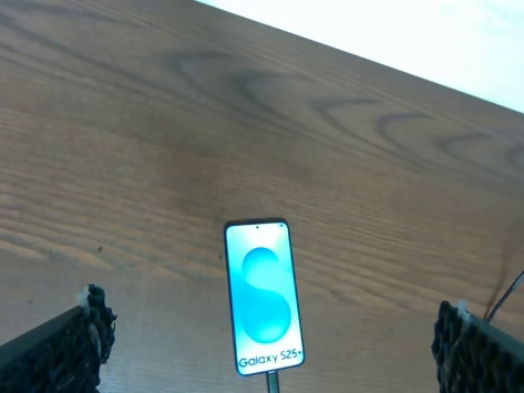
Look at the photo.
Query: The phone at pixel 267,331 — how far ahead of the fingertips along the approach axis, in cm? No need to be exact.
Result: 21
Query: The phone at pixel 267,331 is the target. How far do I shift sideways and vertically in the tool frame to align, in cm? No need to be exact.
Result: left: 1, down: 22
